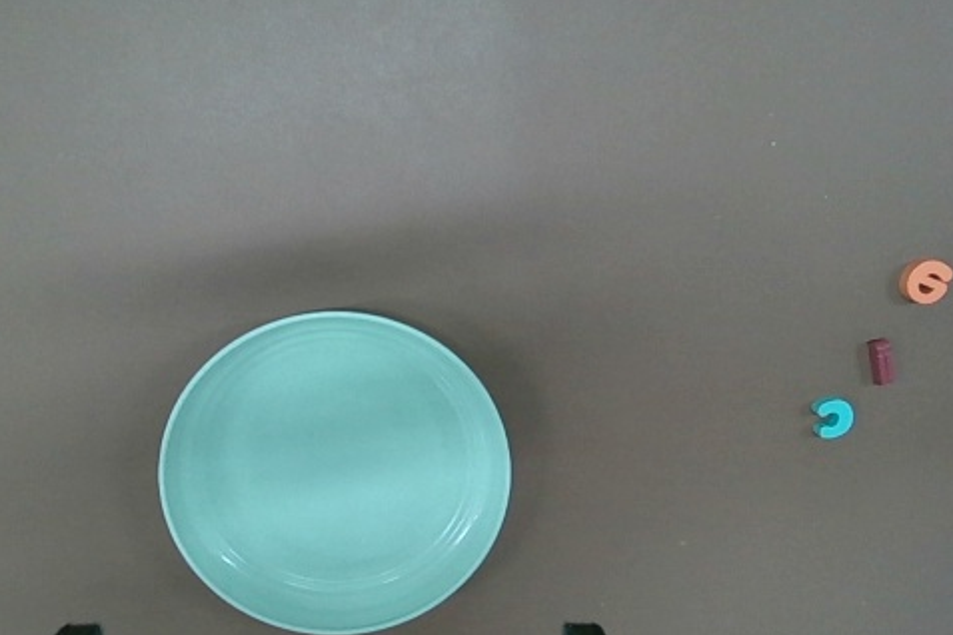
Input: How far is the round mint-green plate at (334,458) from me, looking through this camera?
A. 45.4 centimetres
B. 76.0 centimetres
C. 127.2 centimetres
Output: A
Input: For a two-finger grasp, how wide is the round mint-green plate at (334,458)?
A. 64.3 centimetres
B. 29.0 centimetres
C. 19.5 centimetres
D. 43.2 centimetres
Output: C
